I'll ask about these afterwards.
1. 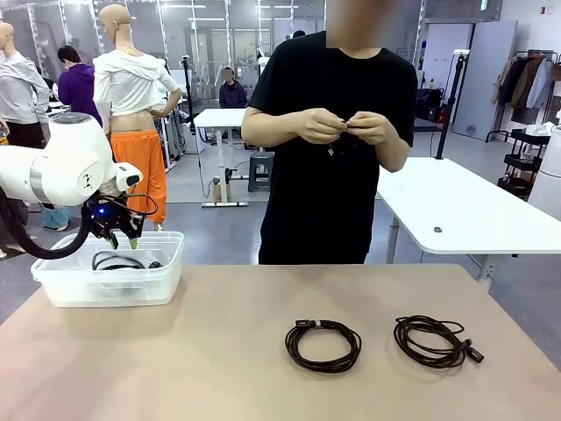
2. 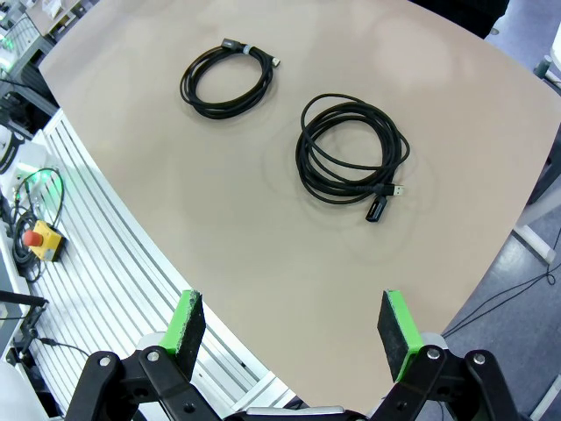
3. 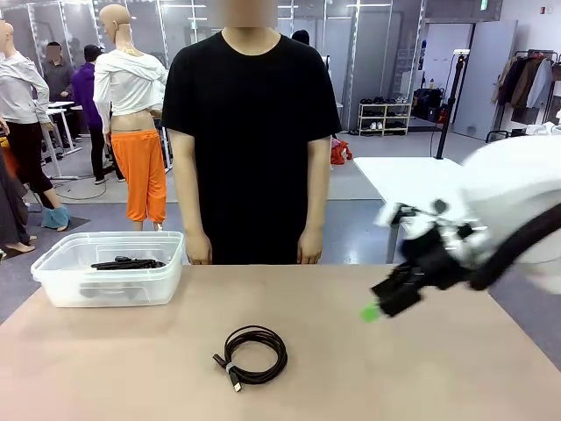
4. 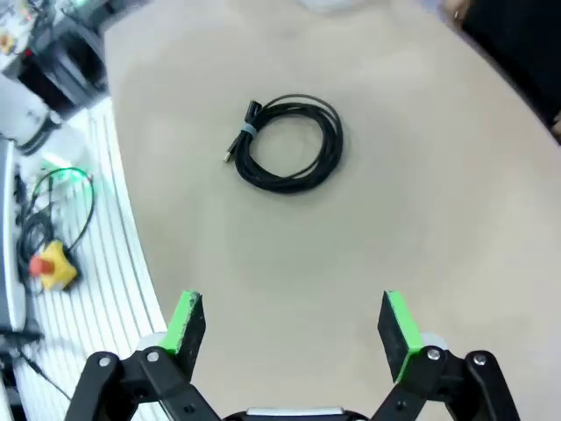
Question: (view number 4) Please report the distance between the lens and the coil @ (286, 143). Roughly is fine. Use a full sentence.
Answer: The depth of the coil @ (286, 143) is 40 cm.

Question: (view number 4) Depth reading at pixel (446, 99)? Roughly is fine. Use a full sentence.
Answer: The distance between the lens and pixel (446, 99) is 39 cm.

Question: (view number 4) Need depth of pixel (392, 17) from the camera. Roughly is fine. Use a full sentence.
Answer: Pixel (392, 17) lies at roughly 47 cm from the camera.

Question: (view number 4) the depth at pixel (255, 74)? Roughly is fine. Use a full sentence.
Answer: The camera's distance to pixel (255, 74) comes out to 46 cm.

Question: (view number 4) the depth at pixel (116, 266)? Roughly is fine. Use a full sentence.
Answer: Relative to the camera, pixel (116, 266) sits at a depth of 55 cm.

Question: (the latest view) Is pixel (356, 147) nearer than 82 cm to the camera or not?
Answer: Yes.

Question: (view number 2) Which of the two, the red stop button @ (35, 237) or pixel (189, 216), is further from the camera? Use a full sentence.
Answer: As for the red stop button @ (35, 237) and pixel (189, 216), the farther away is the red stop button @ (35, 237).

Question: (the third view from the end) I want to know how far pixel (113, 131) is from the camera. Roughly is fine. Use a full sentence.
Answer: Seen from the camera, pixel (113, 131) lies at a depth of 51 cm.

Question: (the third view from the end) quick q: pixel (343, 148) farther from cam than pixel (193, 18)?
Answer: No.

